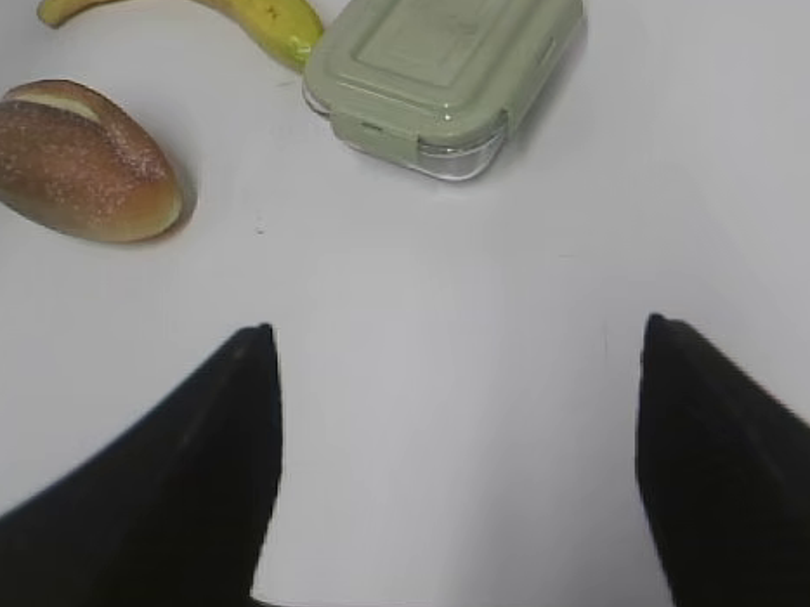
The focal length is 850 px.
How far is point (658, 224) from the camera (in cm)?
39.9
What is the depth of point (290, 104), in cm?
46.3
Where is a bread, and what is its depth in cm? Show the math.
Pixel: (54, 150)
Opposite edges: (34, 220), (119, 107)
Size in the image = √((119 − 34)² + (220 − 107)²) = 141 px
Actual size ≈ 6.3 cm
Distance = focal length × actual size ÷ size in the image = 850 × 6.3 ÷ 141 = 38.0 cm
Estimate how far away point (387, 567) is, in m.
0.323
